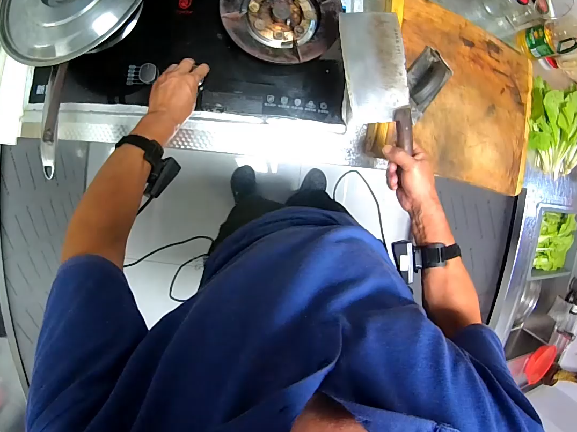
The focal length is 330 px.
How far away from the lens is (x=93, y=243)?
12.43 inches

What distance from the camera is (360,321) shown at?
10.69 inches

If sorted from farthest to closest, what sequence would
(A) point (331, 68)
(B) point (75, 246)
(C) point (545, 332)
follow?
(C) point (545, 332) > (A) point (331, 68) > (B) point (75, 246)

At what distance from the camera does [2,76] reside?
495mm

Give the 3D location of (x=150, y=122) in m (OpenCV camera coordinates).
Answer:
(-0.211, -0.140, 0.459)

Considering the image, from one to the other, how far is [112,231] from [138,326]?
125mm

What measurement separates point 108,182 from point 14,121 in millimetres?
464

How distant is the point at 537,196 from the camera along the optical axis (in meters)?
0.812

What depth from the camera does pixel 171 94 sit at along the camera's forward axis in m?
0.477

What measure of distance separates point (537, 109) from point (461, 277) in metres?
0.618

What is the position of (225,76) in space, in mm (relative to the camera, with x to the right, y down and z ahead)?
(-121, -273, 596)

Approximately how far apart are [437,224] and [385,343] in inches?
11.64

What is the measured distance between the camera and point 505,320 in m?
0.857

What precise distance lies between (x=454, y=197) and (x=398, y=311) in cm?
109.9

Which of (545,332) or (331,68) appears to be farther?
(545,332)

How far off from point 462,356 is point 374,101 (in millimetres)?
401

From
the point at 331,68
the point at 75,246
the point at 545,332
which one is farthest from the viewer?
the point at 545,332

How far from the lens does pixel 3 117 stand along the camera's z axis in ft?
1.704

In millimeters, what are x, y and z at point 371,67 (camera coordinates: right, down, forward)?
(139, -240, 490)

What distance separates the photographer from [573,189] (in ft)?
2.724

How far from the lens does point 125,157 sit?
1.275 feet

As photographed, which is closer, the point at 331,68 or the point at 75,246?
the point at 75,246
